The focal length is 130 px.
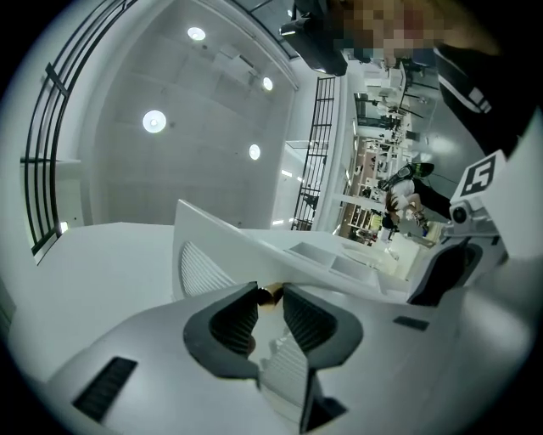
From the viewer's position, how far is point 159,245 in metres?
0.965

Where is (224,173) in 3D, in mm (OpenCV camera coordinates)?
(-1840, -1842, 4807)

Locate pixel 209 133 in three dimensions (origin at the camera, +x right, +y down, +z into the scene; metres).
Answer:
(-2.157, -3.074, 3.829)

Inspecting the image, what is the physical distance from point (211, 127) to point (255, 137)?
2.148m

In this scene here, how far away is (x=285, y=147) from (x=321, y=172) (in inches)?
92.77

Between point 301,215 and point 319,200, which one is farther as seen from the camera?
point 301,215

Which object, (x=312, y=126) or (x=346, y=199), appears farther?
(x=312, y=126)

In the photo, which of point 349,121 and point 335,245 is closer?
point 335,245

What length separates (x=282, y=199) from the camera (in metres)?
6.910

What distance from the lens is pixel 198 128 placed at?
3462 millimetres

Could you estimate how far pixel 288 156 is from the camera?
6269mm

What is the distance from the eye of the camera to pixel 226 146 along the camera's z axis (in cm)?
447.4

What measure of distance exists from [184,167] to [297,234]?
4.144 metres

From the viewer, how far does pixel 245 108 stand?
14.382 feet

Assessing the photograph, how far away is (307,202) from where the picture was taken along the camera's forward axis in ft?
18.116

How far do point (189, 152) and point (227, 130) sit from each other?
1.740 meters

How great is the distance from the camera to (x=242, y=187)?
5.632m

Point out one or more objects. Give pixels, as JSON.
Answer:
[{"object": "small brass knob", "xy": [270, 294]}]
